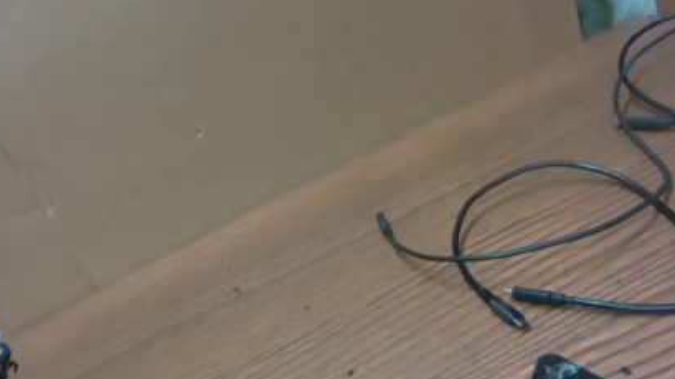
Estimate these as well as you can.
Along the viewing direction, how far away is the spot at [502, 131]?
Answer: About 563 mm.
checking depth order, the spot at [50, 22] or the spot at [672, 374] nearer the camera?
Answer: The spot at [672, 374].
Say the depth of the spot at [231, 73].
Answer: About 586 mm.
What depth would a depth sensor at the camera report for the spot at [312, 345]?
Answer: About 393 mm.
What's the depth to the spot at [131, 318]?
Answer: About 525 mm.
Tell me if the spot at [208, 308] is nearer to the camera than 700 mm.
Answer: Yep.
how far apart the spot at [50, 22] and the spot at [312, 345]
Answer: About 418 mm.
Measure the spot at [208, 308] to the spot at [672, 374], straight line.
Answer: About 349 mm.
